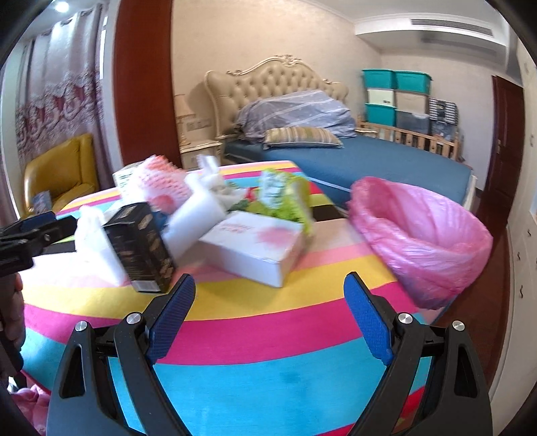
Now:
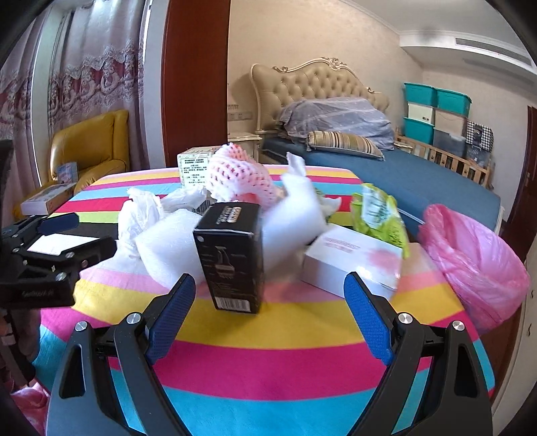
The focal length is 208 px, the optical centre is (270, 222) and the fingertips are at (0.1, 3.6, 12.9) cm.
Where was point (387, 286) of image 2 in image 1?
[271, 260]
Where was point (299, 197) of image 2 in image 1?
[199, 191]
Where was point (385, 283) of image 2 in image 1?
[270, 257]
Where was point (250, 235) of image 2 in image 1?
[132, 224]
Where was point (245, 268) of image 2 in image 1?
[137, 251]
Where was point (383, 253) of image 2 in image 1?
[279, 230]
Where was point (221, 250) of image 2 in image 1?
[119, 239]
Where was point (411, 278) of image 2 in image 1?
[323, 253]
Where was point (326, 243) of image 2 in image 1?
[221, 228]
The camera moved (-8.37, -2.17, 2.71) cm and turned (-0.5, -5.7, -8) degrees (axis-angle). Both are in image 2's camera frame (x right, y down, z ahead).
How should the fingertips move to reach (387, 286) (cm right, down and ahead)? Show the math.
Same point in image 1: (271, 260)
Lens distortion: too large to triangulate
Depth ~ 14.6 cm
Right of the camera ~ 9.7 cm
Down from the camera ~ 5.3 cm
Offset = (right, down, depth) - fingertips = (9.7, 5.3, 14.6) - (0.1, 3.6, 12.9) = (9.6, 1.7, 1.7) cm
Between the fingers? no
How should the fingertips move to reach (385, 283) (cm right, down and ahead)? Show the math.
Same point in image 1: (270, 257)
Lens distortion: too large to triangulate
Depth ~ 14.8 cm
Right of the camera ~ 9.6 cm
Down from the camera ~ 5.1 cm
Offset = (right, down, depth) - fingertips = (9.6, 5.1, 14.8) - (0.1, 3.6, 12.9) = (9.5, 1.5, 1.9) cm
Between the fingers? no
